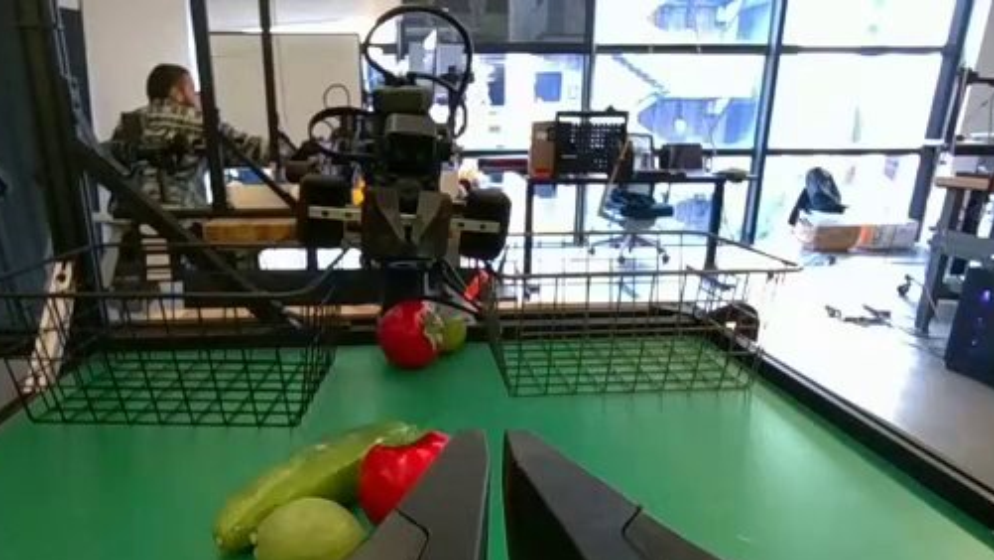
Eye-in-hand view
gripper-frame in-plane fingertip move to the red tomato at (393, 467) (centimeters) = left: 4.3, then down: 13.6
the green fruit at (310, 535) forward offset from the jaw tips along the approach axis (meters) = 0.201
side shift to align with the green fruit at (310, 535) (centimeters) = left: 8.7
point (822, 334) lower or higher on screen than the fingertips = higher
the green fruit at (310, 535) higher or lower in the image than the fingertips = lower
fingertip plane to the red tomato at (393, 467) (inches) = 9.2
